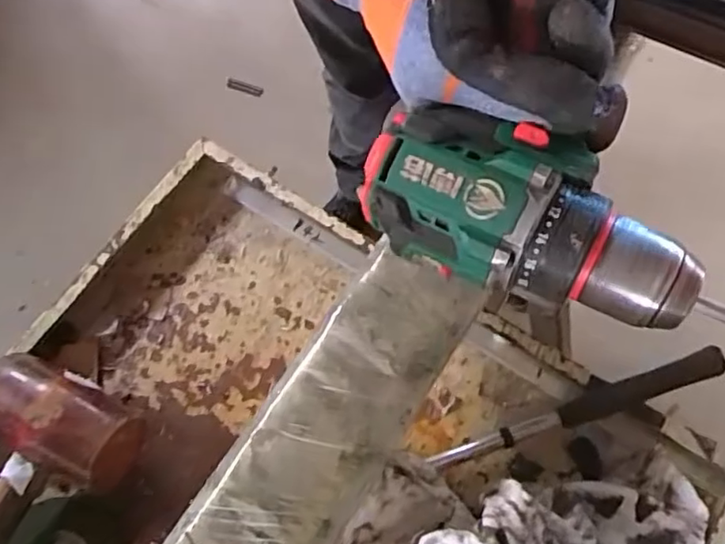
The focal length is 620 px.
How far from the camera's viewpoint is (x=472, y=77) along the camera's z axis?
0.762ft

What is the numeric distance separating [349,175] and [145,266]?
59.1cm

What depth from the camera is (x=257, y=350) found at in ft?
1.753

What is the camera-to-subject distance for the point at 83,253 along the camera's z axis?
5.019ft

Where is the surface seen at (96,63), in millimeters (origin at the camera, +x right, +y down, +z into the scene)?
(-588, -461, 1397)

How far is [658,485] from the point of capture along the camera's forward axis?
472 mm

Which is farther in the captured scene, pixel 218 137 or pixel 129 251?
pixel 218 137

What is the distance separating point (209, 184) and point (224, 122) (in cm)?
115.6

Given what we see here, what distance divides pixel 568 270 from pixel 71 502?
1.440 ft

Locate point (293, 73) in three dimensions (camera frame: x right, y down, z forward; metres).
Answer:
(-0.195, -0.566, 1.781)

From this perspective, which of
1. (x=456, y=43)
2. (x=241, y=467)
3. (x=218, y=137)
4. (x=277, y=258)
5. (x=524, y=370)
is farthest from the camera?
(x=218, y=137)

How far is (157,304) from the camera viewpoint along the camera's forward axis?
554mm

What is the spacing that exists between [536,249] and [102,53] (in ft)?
4.692

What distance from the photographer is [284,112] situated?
176.8 cm

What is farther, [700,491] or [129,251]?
[129,251]

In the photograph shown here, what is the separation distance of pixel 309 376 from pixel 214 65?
1551mm

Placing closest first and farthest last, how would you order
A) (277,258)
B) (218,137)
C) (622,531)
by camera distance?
(622,531) → (277,258) → (218,137)

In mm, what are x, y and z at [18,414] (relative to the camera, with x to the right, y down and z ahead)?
(-245, 102, 454)

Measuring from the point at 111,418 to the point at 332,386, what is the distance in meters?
0.246

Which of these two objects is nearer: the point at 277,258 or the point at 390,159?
the point at 390,159

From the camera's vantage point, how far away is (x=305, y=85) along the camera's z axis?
179.0 cm

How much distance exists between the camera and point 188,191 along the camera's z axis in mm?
583

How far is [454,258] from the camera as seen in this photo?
9.79 inches
